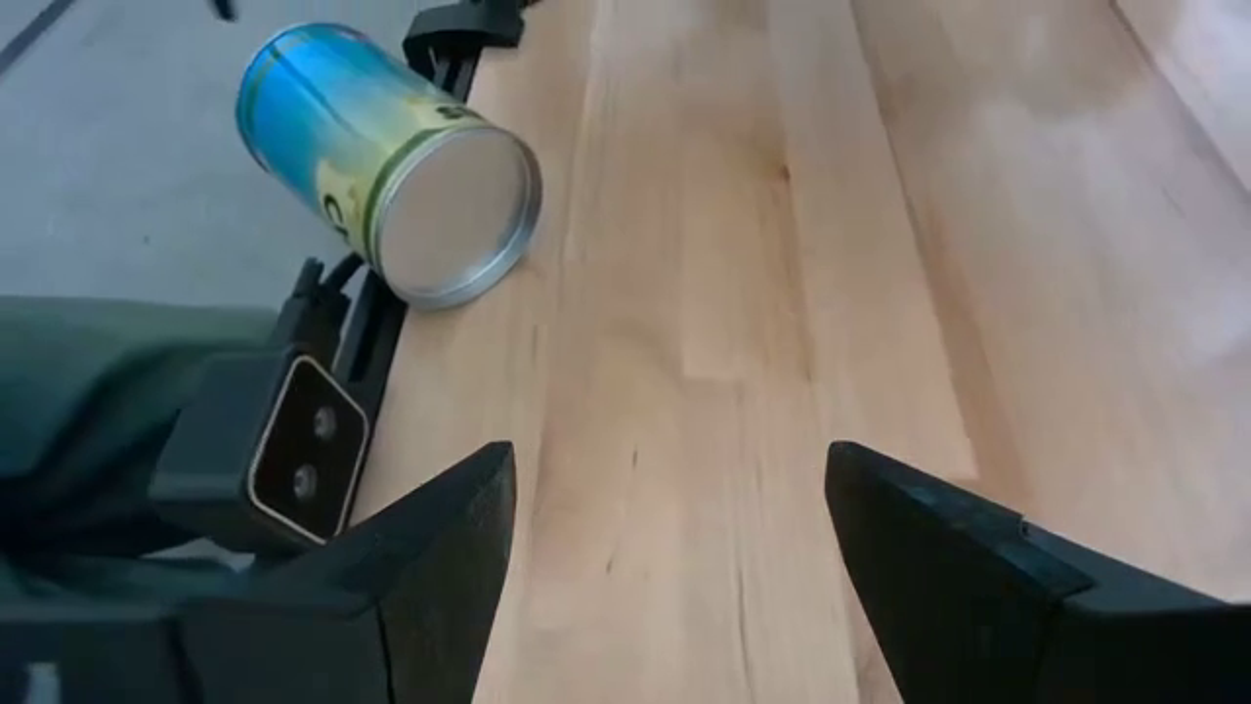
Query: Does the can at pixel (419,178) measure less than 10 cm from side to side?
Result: yes
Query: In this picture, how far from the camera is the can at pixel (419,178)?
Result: Around 198 mm.
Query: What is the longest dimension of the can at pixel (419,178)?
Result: I'd say 117 mm.
